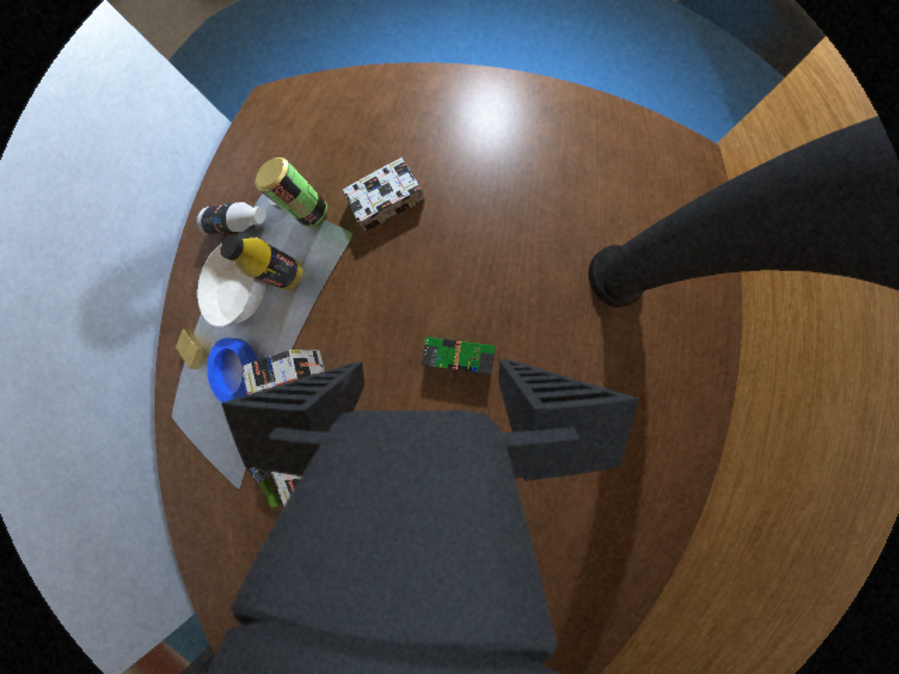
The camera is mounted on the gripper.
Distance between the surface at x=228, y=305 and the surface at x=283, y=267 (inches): 7 inches
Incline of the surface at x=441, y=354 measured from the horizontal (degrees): 0 degrees
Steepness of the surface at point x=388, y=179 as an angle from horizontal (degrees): 0 degrees
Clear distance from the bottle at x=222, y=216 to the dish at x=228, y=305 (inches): 1 inch
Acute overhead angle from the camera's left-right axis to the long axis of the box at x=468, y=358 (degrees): 8 degrees
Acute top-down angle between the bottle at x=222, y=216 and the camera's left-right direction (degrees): 8 degrees
